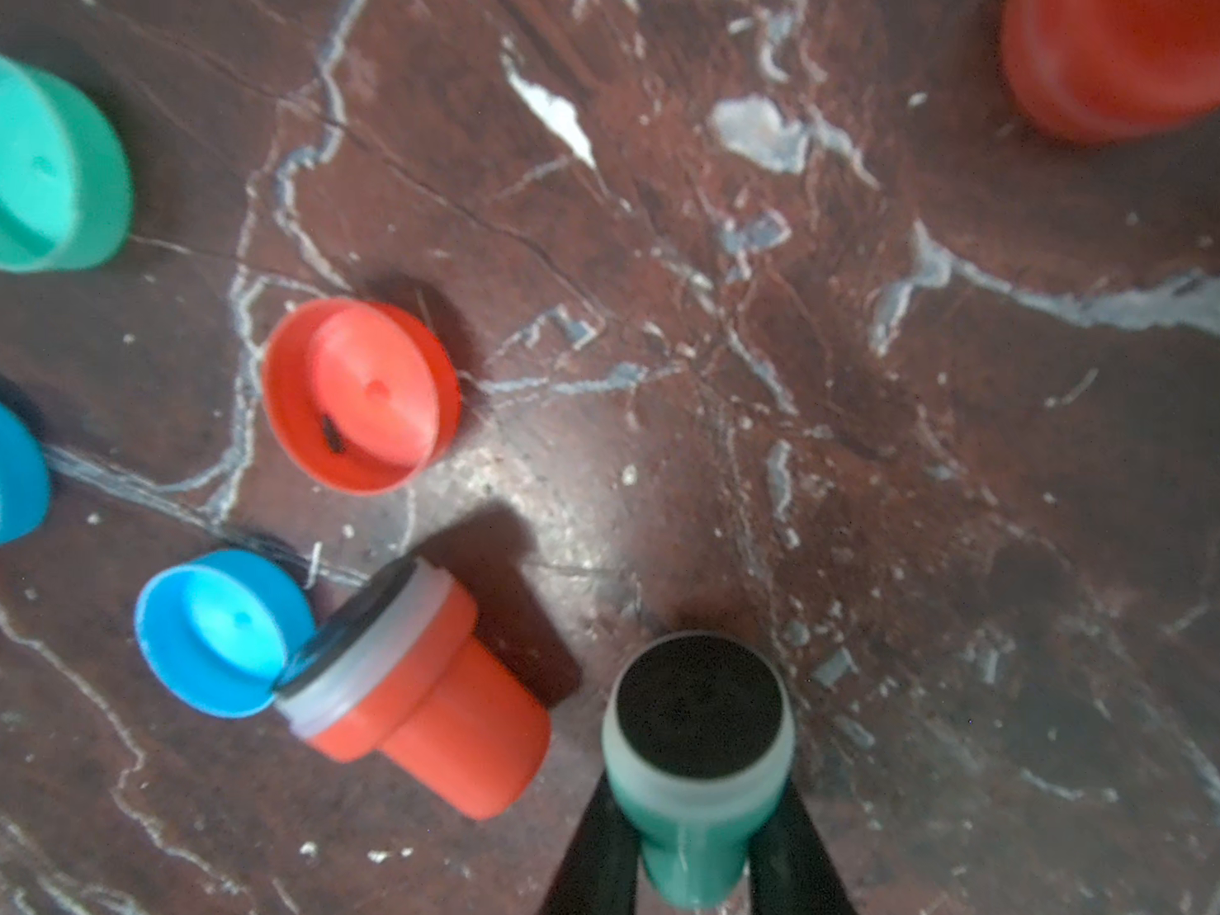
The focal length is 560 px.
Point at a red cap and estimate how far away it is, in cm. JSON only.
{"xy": [360, 377], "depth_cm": 8.4}
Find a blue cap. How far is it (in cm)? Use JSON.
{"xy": [222, 611], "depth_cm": 9.9}
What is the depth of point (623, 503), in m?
0.09
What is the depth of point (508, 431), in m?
0.09
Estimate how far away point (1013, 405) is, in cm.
7.8
